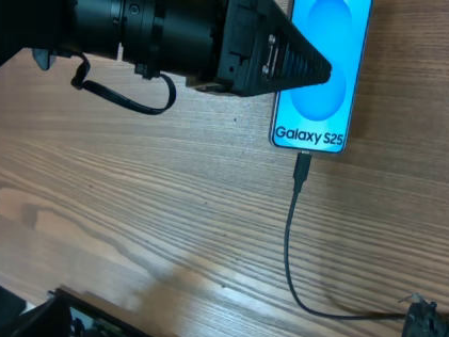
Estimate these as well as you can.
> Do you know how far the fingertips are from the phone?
23.3 cm
